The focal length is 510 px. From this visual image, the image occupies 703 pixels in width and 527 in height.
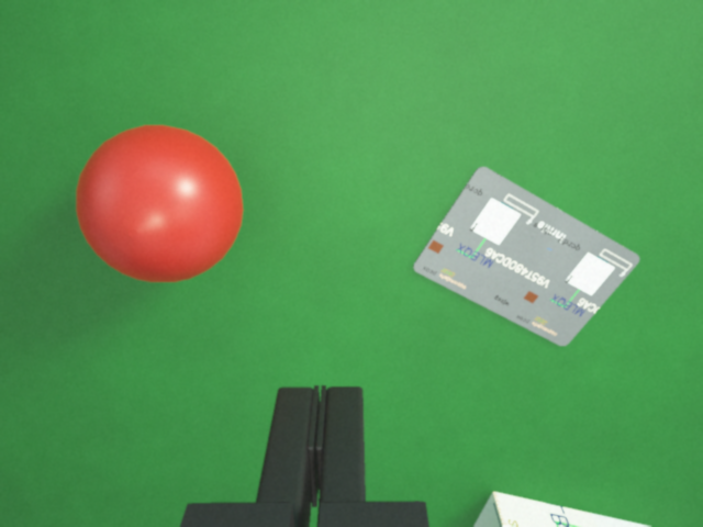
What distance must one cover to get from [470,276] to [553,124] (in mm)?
71

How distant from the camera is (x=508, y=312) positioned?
237 mm

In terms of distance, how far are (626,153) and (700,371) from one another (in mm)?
123

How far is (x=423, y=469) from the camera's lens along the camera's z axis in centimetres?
27.9

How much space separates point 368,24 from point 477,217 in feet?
0.29

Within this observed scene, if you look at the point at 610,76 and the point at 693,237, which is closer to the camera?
the point at 610,76

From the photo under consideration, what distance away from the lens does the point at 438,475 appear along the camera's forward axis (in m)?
0.28

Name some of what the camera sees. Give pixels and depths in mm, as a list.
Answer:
- card (524, 258): 225 mm
- ball (159, 203): 160 mm

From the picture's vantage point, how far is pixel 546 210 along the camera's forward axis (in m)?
0.22

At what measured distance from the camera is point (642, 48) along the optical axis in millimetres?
190

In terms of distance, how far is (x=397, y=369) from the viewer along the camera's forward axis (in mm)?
251

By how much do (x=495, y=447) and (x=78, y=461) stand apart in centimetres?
22.6

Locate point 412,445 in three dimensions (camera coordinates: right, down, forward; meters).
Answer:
(0.032, 0.097, 0.272)

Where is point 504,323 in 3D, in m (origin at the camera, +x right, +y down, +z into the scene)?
(0.072, 0.028, 0.240)

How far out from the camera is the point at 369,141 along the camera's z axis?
8.08 inches

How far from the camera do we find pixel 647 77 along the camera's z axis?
0.19m

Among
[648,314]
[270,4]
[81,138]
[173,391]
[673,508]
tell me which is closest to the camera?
[270,4]

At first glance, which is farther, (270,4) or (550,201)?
(550,201)
